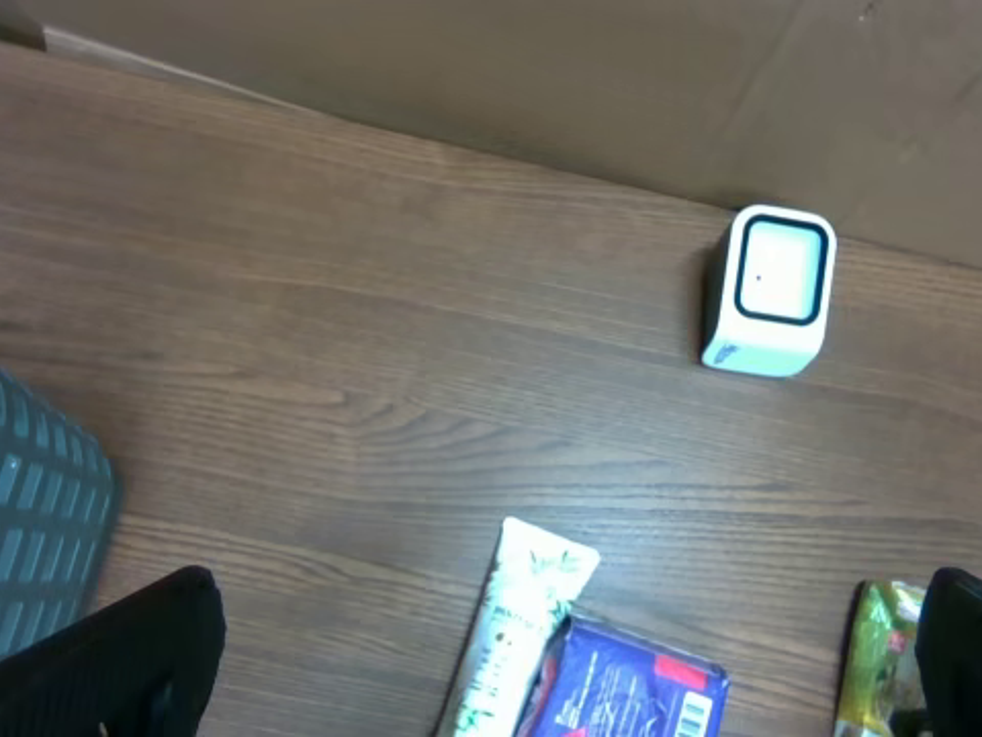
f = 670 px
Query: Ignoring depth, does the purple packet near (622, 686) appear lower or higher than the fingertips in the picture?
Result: lower
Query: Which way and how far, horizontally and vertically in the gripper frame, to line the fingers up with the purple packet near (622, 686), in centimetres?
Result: 4.2 centimetres right, then 30.9 centimetres down
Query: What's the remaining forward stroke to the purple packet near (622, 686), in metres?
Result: around 0.230 metres
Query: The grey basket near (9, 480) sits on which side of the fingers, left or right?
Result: left
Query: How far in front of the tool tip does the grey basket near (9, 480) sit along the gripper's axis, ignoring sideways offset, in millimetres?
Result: around 203 millimetres
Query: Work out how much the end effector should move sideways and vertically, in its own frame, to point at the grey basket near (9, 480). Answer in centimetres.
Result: 27.9 centimetres left, then 12.5 centimetres down
